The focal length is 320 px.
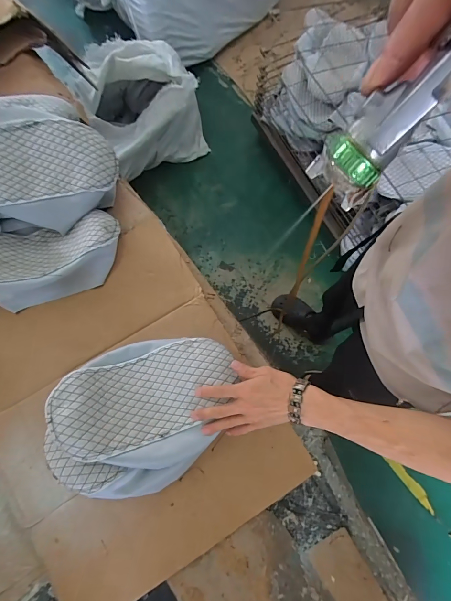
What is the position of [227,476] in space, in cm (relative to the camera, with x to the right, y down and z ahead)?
(0.2, 33.1, 57.1)

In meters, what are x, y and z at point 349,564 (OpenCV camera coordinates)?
(0.220, 0.474, 0.536)

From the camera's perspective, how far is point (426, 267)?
36.0 centimetres

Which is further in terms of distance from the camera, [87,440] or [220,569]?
[220,569]

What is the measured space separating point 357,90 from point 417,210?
1097 millimetres

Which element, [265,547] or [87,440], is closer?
[87,440]

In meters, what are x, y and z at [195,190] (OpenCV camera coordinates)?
(-0.153, -0.524, 1.649)

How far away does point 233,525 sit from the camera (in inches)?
21.47

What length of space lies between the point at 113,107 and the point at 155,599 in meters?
1.913

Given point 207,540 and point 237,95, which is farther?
point 237,95

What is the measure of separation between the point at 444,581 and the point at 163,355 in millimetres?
1464

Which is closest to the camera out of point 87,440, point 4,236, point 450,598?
point 87,440

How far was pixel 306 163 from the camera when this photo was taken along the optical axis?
1459mm

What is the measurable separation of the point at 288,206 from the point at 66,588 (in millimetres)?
1564

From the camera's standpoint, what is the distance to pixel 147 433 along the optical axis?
52.2 cm

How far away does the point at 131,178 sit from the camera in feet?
5.157

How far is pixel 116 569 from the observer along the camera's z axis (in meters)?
0.504

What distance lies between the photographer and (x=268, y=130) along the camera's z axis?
157.1 centimetres

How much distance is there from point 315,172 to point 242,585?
1383mm

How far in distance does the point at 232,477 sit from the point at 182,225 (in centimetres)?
125.4

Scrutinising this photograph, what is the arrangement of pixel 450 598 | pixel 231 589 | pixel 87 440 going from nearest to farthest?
pixel 87 440 < pixel 231 589 < pixel 450 598

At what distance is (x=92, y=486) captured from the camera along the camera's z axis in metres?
0.449

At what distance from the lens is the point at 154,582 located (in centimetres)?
50.1
